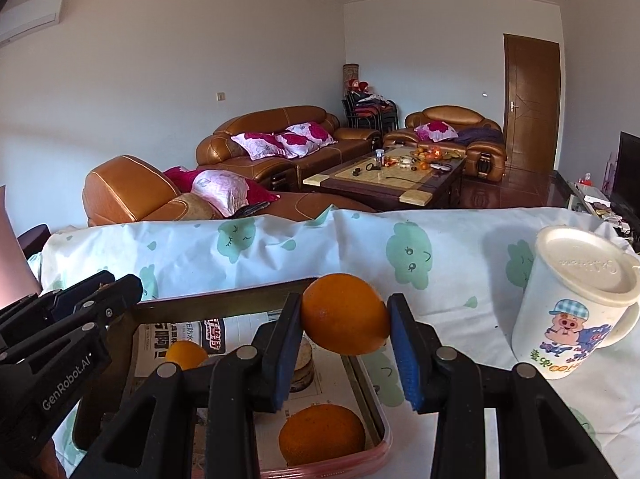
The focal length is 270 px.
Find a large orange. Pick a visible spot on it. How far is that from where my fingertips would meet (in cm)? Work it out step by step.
Where the fingertips would meet: pixel (346, 305), depth: about 12.9 cm
Large orange: pixel (345, 314), depth: about 10.1 cm
Ahead = object depth - fingertip depth = 10.1 - 12.9 = -2.8 cm
Right of the fingertips: about 0.0 cm
Down from the fingertips: about -0.4 cm
Distance = sqrt(ahead^2 + right^2 + down^2) = sqrt((-2.8)^2 + 0.0^2 + (-0.4)^2) = 2.8 cm
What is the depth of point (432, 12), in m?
3.038
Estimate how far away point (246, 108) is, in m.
2.735
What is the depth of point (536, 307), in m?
0.150
